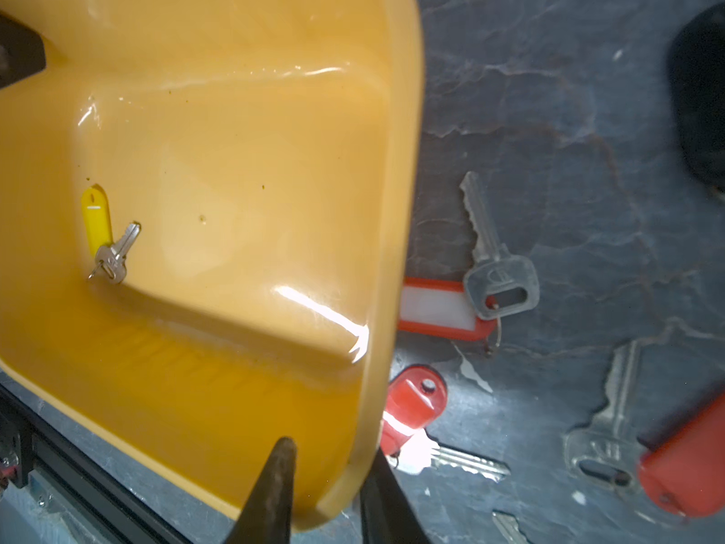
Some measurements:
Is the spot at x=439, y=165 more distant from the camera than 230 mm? no
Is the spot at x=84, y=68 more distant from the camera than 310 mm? no
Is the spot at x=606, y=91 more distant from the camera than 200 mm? no
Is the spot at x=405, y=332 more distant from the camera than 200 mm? no
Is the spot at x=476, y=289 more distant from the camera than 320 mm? no
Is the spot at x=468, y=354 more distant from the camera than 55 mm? yes
